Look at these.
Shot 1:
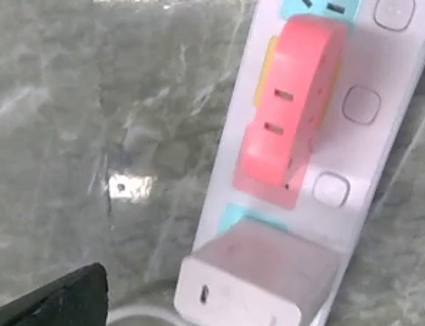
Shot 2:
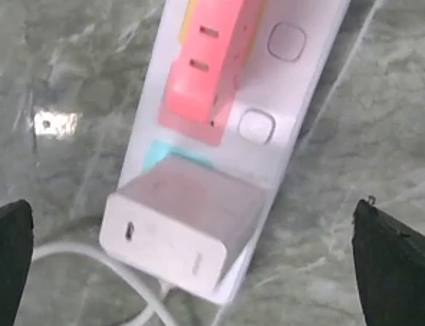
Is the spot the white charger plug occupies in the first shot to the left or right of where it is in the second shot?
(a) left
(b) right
b
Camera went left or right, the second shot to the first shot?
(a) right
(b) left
b
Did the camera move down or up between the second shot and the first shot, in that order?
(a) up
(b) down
a
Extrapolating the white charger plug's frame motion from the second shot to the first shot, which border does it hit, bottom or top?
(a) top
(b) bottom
b
